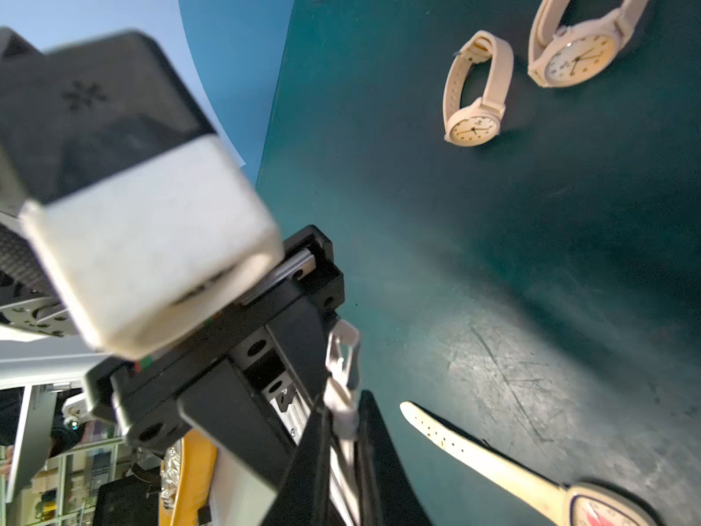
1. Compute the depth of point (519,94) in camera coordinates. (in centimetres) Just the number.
19.3
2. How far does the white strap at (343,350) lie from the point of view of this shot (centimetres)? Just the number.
9.8
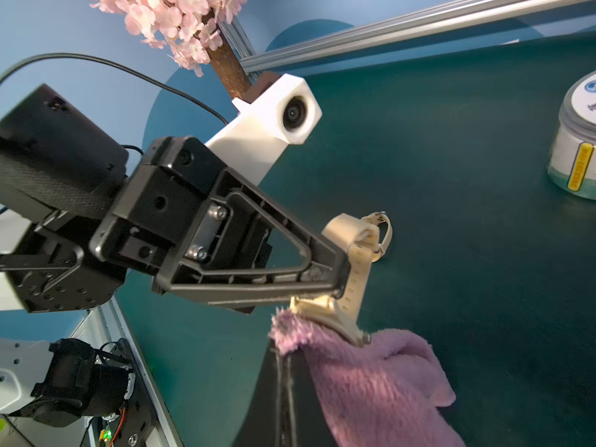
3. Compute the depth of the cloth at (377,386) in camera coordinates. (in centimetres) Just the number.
10.0
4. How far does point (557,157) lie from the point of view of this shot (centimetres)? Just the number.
27.3
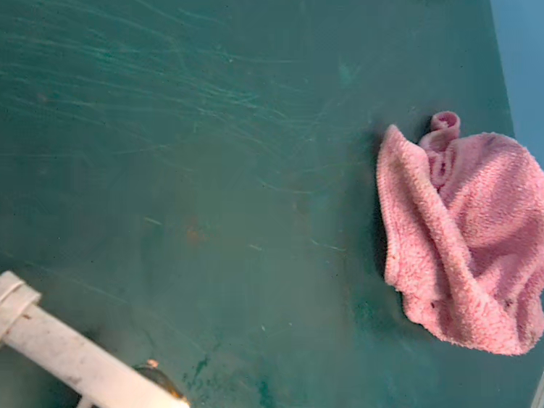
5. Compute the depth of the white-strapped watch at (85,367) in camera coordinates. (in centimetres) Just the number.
11.8
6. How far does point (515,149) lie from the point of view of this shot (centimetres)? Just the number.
29.5
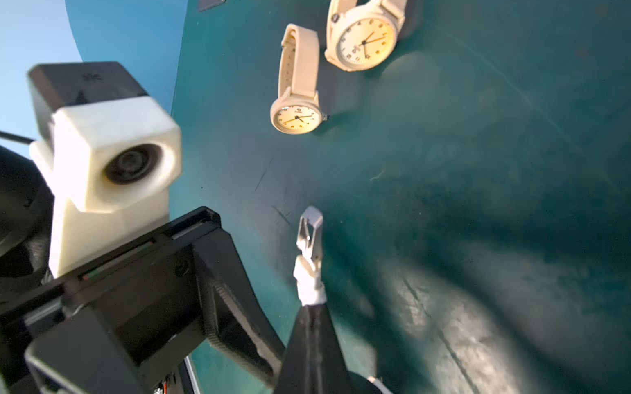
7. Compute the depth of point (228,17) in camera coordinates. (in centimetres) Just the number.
34.1
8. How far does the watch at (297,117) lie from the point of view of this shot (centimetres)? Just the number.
16.8
